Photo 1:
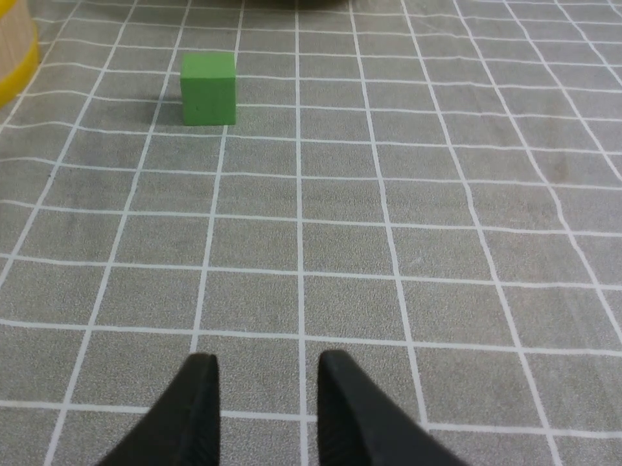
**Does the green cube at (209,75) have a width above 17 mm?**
yep

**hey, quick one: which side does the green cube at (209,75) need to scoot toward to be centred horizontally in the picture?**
right

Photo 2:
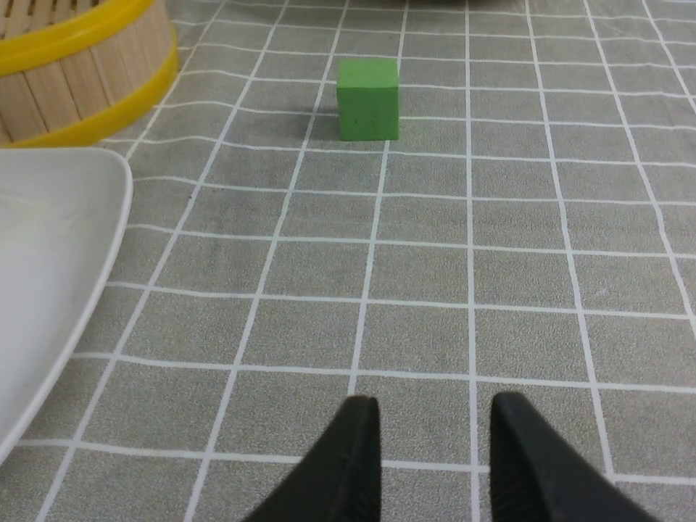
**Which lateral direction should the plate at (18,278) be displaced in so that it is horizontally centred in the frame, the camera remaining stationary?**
right

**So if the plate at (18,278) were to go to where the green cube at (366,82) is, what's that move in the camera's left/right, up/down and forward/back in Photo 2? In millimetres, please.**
right: 151 mm, up: 109 mm and forward: 71 mm

